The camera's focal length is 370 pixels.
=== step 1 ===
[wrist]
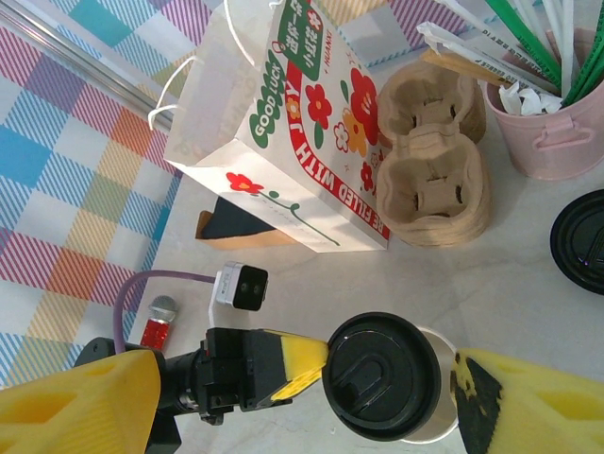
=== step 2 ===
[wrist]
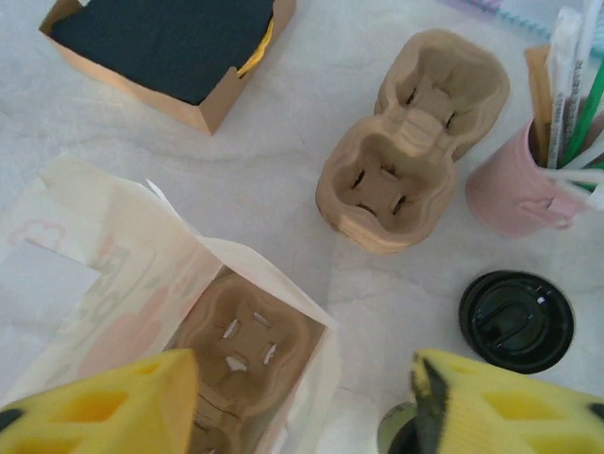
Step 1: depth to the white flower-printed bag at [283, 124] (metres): 0.323
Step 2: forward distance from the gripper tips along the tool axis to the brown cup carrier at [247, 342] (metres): 0.207
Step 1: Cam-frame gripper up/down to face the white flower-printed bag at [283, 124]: up
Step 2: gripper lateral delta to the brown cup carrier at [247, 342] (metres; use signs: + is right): -0.051
